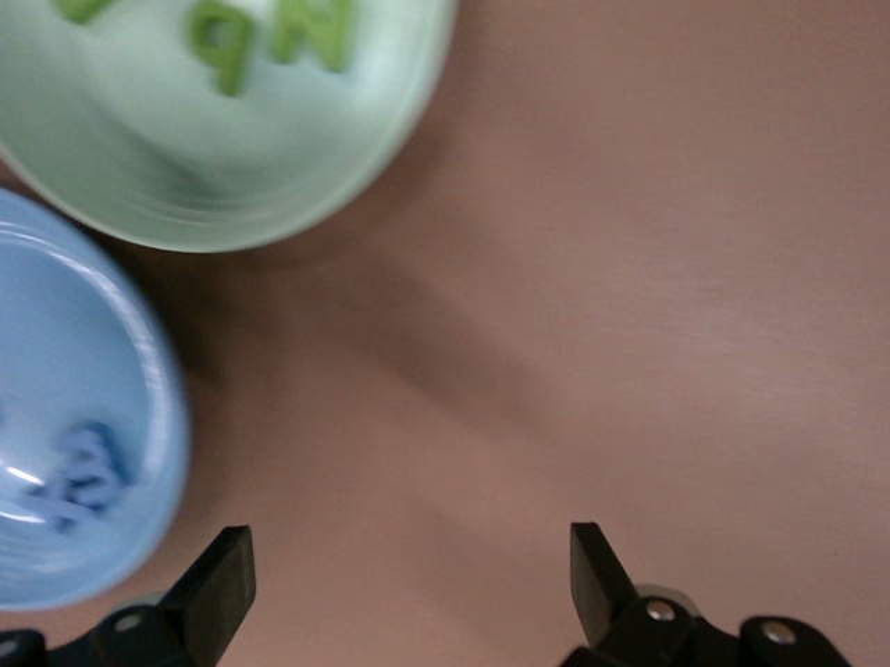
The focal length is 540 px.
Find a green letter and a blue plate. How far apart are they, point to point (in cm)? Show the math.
Green letter: pixel (220, 28), depth ~ 21.1 cm
Blue plate: pixel (93, 423), depth ~ 25.4 cm
Difference across the image ~ 18.1 cm
Depth difference = 25.4 - 21.1 = 4.3 cm
Distance = sqrt(difference across the image**2 + depth difference**2) = sqrt(18.1**2 + 4.3**2) = 18.6 cm
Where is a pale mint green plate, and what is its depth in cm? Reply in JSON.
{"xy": [118, 125], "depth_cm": 21.9}
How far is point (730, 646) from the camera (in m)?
0.099
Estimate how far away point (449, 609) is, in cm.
25.5
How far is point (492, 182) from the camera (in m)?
0.215
